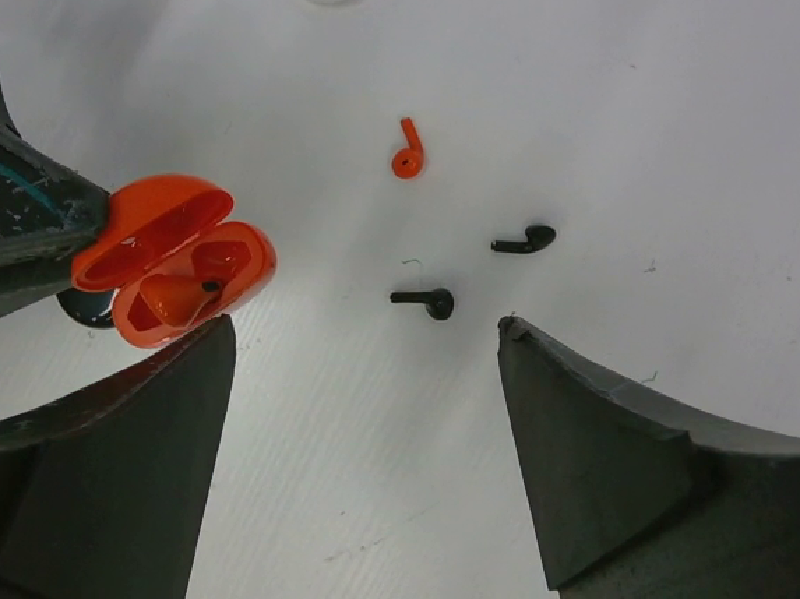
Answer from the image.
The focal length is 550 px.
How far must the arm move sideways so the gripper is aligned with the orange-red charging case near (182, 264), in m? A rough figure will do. 0.05 to the left
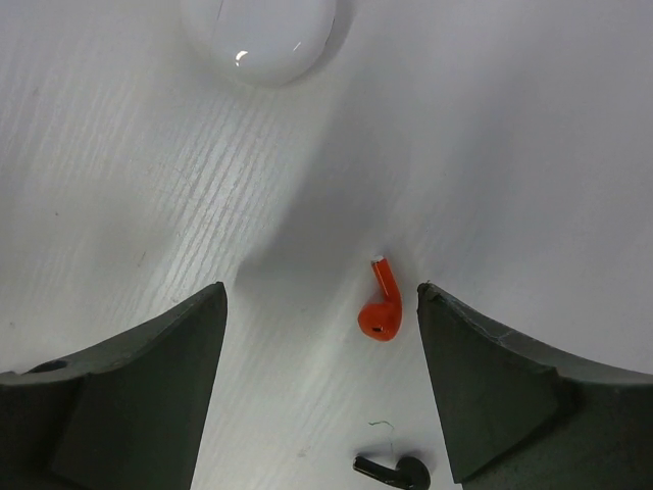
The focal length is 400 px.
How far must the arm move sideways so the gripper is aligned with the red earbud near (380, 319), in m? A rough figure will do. 0.02 to the right
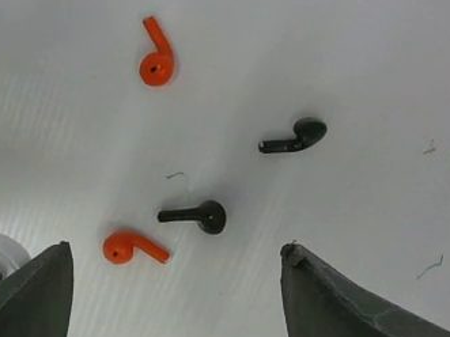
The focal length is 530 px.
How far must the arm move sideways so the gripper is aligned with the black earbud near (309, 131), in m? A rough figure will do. 0.06 to the right
